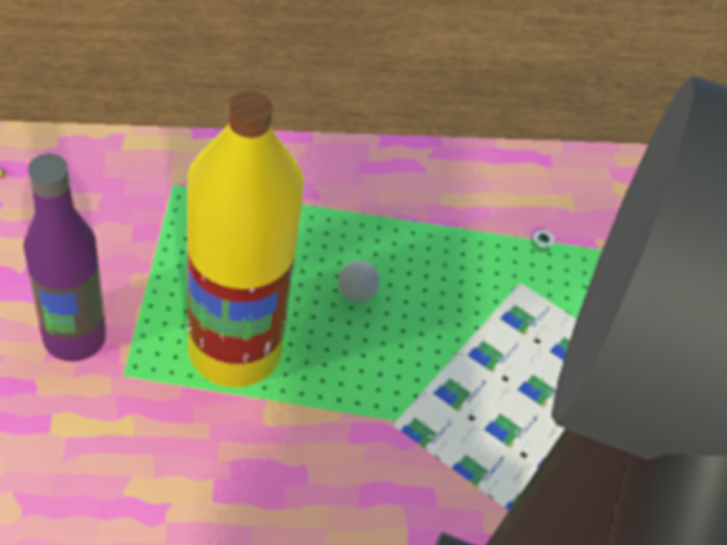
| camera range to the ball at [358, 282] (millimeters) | 1029 |
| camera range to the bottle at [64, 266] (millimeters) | 867 |
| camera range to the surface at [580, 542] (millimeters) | 414 |
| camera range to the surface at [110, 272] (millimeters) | 1042 |
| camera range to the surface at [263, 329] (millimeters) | 921 |
